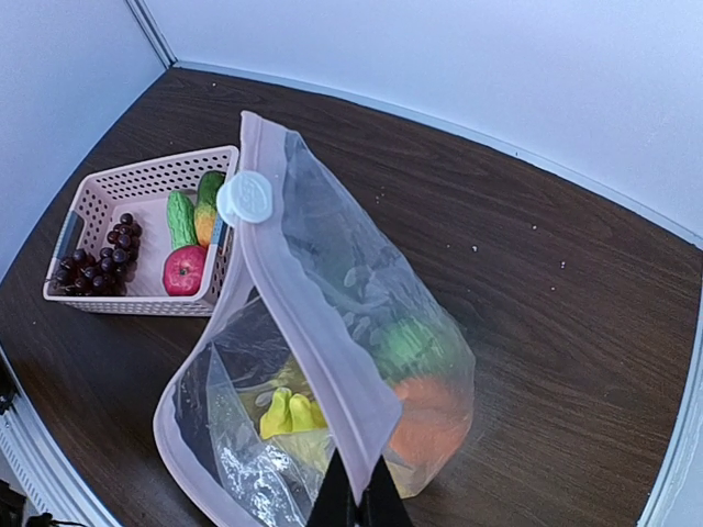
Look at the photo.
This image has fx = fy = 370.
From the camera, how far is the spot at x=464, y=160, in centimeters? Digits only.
48.6

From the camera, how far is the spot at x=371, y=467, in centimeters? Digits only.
7.6

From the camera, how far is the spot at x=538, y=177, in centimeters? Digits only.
46.1

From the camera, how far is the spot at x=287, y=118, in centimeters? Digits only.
57.0

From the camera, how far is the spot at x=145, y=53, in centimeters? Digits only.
69.8

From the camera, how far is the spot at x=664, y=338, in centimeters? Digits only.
34.4

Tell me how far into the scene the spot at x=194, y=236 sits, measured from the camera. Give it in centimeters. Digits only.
45.7

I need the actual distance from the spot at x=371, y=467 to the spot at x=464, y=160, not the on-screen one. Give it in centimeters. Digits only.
47.2

